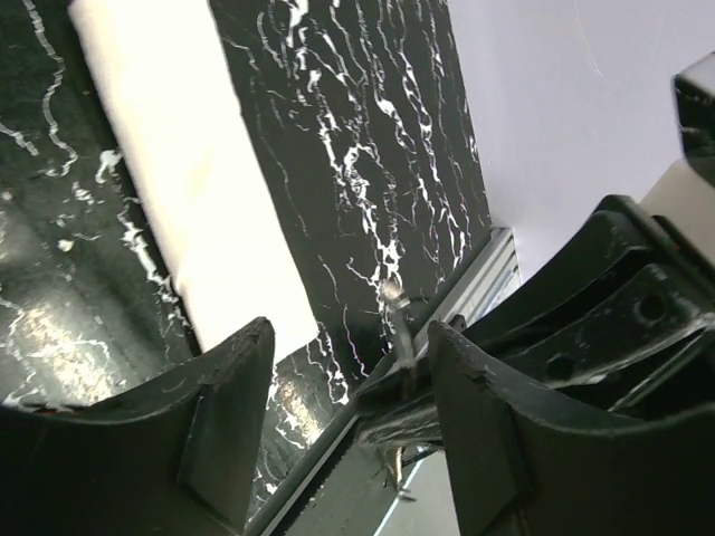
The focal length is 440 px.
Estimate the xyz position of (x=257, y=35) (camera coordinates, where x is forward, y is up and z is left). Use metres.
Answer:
(0.327, 0.179, 0.077)

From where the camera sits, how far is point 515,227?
0.72 meters

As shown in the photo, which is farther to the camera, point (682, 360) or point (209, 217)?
point (209, 217)

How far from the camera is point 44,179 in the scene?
0.23m

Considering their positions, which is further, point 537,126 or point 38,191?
point 537,126

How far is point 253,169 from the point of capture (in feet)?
1.01

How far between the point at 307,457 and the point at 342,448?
0.05 m

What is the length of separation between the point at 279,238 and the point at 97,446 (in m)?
0.29

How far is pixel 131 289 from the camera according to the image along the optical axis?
0.27m

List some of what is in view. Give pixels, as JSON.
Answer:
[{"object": "fork", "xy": [399, 329]}]

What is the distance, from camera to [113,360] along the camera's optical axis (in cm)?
26.5

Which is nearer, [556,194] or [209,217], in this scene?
[209,217]

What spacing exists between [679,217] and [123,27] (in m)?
0.27

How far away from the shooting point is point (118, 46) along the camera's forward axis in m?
0.23

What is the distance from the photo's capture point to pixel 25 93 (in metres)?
0.22

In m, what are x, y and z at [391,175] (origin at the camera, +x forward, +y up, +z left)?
(0.467, 0.103, -0.035)

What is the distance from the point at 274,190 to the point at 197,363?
26.7 cm

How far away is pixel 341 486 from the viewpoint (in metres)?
0.43
